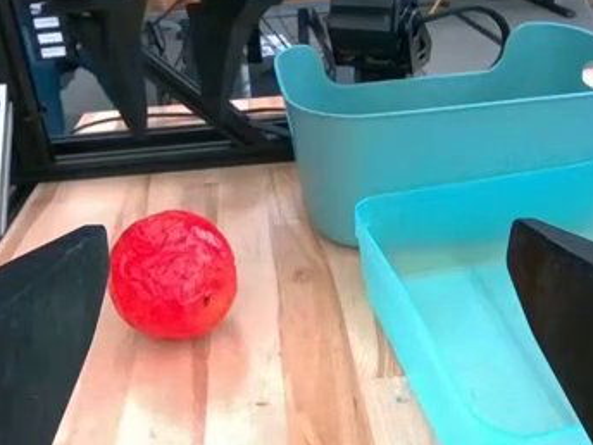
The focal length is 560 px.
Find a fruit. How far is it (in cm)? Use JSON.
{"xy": [173, 275], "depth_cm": 32.3}
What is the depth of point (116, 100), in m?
0.287
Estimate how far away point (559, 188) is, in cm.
39.2
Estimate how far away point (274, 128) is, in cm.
56.8
